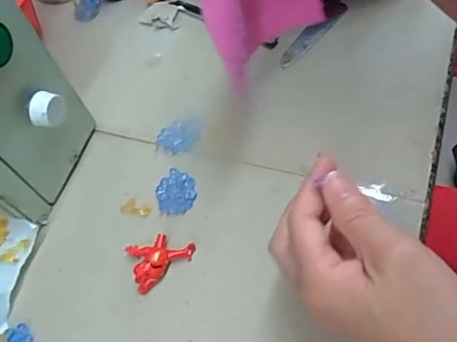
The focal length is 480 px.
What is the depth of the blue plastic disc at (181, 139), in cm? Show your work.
Endpoints: (156, 137), (200, 136)
Real span ~ 3.7 cm
Apparent span = sqrt((200 - 156)**2 + (137 - 136)**2) = 44 px
Distance = focal length * real span / apparent span = 480 * 3.7 / 44 = 40.4 cm
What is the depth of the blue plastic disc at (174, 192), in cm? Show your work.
Endpoints: (175, 168), (175, 215)
Real span ~ 3.7 cm
Apparent span = 215 - 168 = 47 px
Distance = focal length * real span / apparent span = 480 * 3.7 / 47 = 37.8 cm
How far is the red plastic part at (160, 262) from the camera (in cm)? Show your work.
Endpoints: (133, 271), (195, 247)
Real span ~ 4.9 cm
Apparent span = sqrt((195 - 133)**2 + (271 - 247)**2) = 66 px
Distance = focal length * real span / apparent span = 480 * 4.9 / 66 = 35.6 cm
